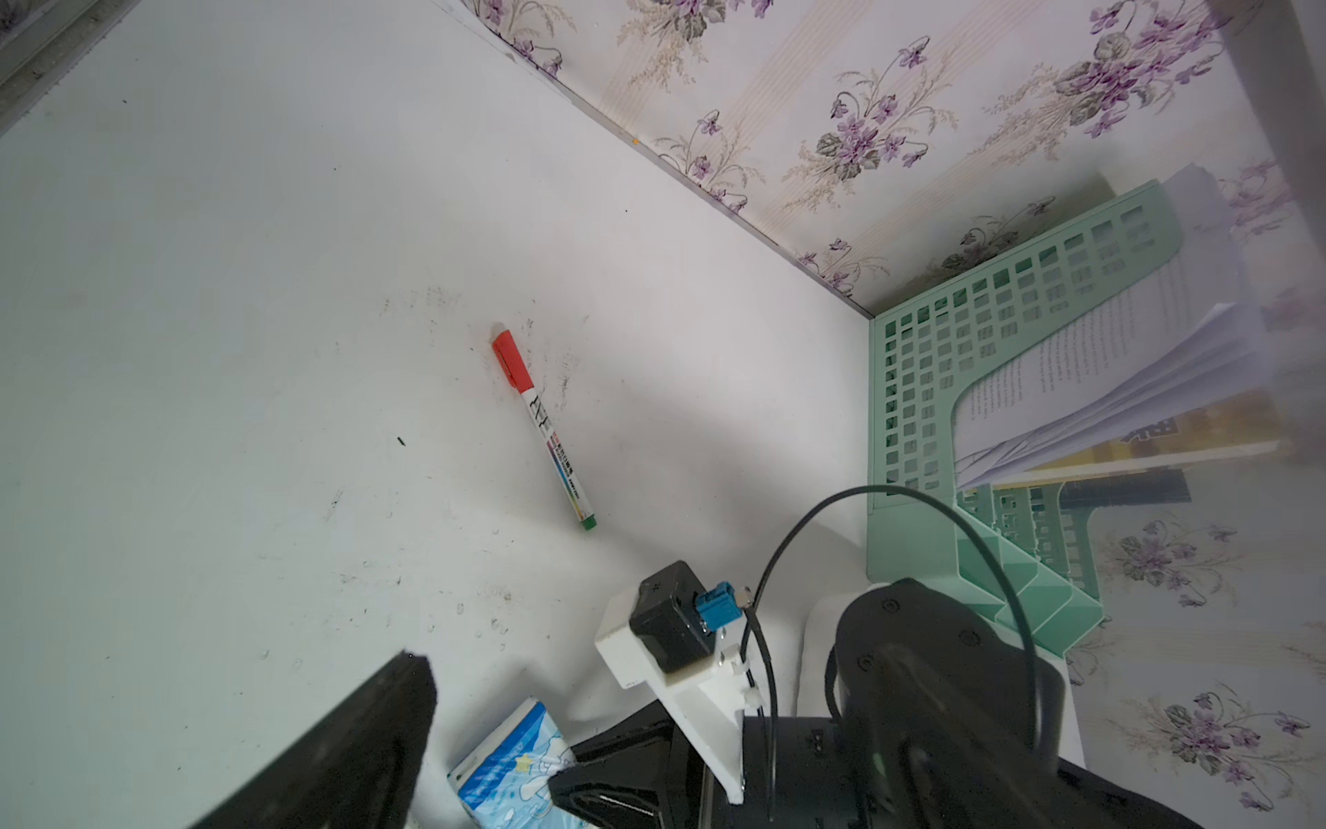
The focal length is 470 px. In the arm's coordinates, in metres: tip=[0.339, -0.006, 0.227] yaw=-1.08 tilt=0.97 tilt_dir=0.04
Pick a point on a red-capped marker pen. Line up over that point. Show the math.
Red-capped marker pen: at (504, 347)
Spot straight below the gripper: (449, 626)
Error right in the image ~ 0.009 m
Error up in the image ~ 0.166 m
Image right, in the arm's axes = (cos(yaw), sin(yaw)) = (cos(-1.08), sin(-1.08)) = (0.471, -0.882)
Image up, in the arm's axes = (-sin(yaw), cos(yaw)) = (0.882, 0.471)
Move = error right * image right + error up * image up = 0.009 * (0.471, -0.882) + 0.166 * (0.882, 0.471) = (0.151, 0.070) m
Target = tip + move = (0.339, -0.006) + (0.151, 0.070) = (0.490, 0.064) m
Distance to move = sqrt(0.151**2 + 0.070**2) = 0.166 m
Already lined up (within 0.02 m)? 0.166 >= 0.02, so no
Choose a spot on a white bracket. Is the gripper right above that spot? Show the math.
White bracket: at (706, 695)
Spot straight below the gripper: (449, 626)
Error right in the image ~ 0.083 m
Error up in the image ~ -0.024 m
Image right, in the arm's axes = (cos(yaw), sin(yaw)) = (cos(-1.08), sin(-1.08)) = (0.471, -0.882)
Image up, in the arm's axes = (-sin(yaw), cos(yaw)) = (0.882, 0.471)
Move = error right * image right + error up * image up = 0.083 * (0.471, -0.882) + (-0.024) * (0.882, 0.471) = (0.018, -0.085) m
Target = tip + move = (0.339, -0.006) + (0.018, -0.085) = (0.357, -0.091) m
Distance to move = sqrt(0.018**2 + (-0.085)**2) = 0.087 m
Lined up (within 0.02 m)? 0.087 >= 0.02, so no
